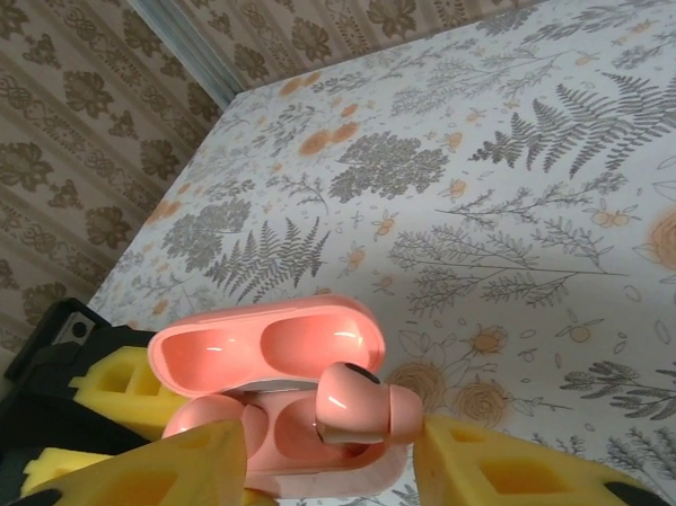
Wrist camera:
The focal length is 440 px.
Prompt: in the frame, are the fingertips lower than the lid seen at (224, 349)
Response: Yes.

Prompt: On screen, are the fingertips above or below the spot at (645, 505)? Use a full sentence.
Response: The fingertips appear above the spot at (645, 505) in the image.

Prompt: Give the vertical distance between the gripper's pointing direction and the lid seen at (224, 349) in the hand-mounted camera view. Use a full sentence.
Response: The TCP, moving up or down in the tool frame to center on the lid, needs to go 0.6 cm up.

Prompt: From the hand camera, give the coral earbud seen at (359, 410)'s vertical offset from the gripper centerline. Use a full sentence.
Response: In the eye-in-hand camera, the up/down gap between the gripper's aim and the coral earbud seen at (359, 410) is 1.1 cm up.

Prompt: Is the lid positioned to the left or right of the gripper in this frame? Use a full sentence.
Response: Relative to my fingers, the lid is on my left.

